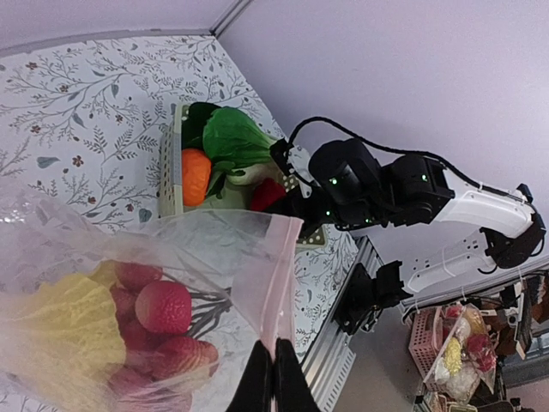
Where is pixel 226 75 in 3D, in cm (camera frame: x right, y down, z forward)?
(-10.8, -30.5, 65.8)

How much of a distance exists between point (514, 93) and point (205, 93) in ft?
2.24

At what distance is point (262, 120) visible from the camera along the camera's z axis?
2.245ft

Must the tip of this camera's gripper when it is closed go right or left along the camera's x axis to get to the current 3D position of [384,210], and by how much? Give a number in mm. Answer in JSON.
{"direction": "right", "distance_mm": 138}

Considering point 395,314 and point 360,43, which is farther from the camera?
point 395,314

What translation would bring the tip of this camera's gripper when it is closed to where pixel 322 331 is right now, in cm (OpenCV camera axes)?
(9.9, 20.5, 44.3)

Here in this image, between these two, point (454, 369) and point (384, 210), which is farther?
point (454, 369)

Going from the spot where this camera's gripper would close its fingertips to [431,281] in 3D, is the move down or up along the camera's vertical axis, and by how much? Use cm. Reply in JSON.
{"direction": "down", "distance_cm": 10.4}

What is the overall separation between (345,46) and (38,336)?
77.9 cm

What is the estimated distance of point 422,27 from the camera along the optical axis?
508 millimetres

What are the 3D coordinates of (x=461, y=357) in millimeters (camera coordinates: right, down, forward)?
(557, 456, 653)

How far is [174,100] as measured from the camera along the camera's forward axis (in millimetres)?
510

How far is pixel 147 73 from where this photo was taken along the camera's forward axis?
1.592ft

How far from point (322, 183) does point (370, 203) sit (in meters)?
0.07

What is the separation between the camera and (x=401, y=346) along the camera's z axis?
2.396 ft

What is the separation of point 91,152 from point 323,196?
33.7 cm

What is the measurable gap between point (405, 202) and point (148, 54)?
0.54m

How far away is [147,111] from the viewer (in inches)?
17.92

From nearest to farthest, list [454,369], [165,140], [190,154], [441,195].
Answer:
[441,195], [190,154], [165,140], [454,369]

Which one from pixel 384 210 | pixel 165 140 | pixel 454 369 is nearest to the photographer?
pixel 384 210

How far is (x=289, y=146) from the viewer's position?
1.383ft

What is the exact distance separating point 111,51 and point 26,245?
15.00 inches

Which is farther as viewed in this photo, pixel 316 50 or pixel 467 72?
pixel 316 50

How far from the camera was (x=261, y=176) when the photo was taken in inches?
20.22

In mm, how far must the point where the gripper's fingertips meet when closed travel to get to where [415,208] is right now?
280

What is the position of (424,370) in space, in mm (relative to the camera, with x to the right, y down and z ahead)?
(474, 523, 723)

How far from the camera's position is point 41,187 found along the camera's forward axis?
0.954ft
